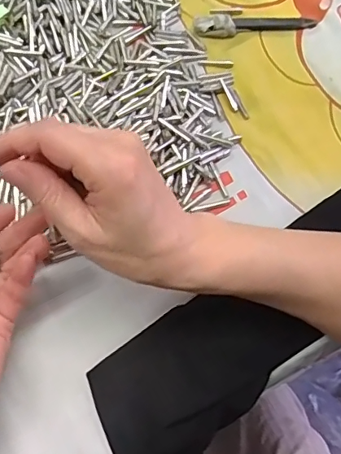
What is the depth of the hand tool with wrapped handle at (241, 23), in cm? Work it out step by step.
Edges: (193, 25), (316, 25)
True size ≈ 10.7 cm
Size in the image = 316 - 193 = 123 px
Focal length ≈ 490 px
Distance from the camera = focal length * true size / size in the image = 490 * 10.7 / 123 = 42.6 cm
